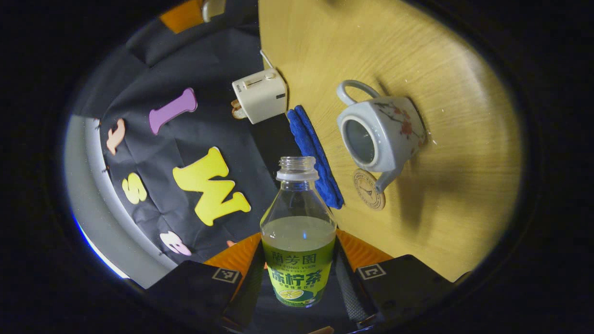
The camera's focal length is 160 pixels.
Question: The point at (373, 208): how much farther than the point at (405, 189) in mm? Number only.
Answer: 110

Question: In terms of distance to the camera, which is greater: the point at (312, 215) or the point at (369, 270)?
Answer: point at (312, 215)

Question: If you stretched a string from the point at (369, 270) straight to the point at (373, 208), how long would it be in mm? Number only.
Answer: 250

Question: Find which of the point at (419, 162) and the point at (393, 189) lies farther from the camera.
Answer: point at (393, 189)

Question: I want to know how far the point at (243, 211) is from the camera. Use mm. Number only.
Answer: 620

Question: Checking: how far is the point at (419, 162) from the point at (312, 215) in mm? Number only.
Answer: 134

